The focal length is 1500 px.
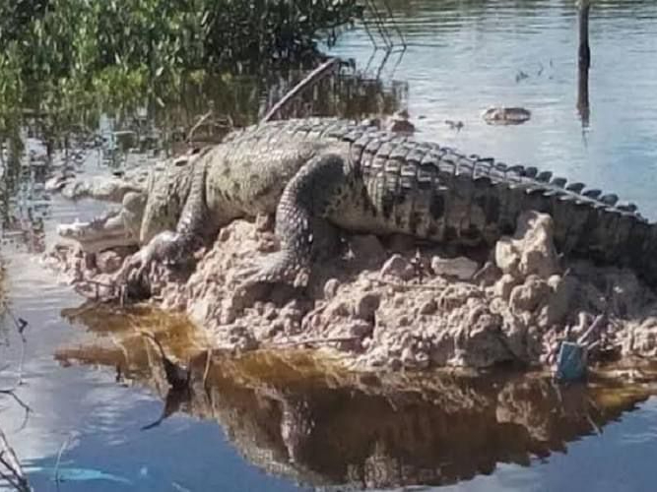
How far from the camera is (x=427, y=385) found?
21.4ft

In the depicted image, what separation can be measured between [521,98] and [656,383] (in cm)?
864

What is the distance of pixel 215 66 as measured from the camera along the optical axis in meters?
19.3

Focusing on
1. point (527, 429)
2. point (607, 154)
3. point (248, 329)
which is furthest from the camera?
point (607, 154)

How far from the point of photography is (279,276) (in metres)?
7.42

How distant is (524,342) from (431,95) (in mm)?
8940

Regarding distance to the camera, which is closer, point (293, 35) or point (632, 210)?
point (632, 210)

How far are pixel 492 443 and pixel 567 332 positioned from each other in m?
1.02

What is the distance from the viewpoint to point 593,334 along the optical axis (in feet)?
22.1

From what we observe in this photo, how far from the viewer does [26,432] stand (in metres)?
6.12

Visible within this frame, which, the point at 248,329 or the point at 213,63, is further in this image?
the point at 213,63

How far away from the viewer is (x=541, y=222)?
7.04 m

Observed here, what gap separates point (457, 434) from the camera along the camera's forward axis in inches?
235

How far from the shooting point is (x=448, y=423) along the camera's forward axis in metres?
6.10

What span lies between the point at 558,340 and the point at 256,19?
1413 cm

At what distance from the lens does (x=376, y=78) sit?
18.0 m

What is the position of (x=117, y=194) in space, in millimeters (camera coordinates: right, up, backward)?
(-1259, 309, -8999)

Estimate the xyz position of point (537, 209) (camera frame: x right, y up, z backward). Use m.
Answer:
(1.01, 0.18, -7.24)

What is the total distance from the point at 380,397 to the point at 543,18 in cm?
1811

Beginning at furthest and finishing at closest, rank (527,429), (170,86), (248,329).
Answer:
(170,86)
(248,329)
(527,429)

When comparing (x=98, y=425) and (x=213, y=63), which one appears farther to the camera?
(x=213, y=63)

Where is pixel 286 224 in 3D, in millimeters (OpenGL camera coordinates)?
(-212, 106, -7522)

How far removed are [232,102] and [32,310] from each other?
850 centimetres
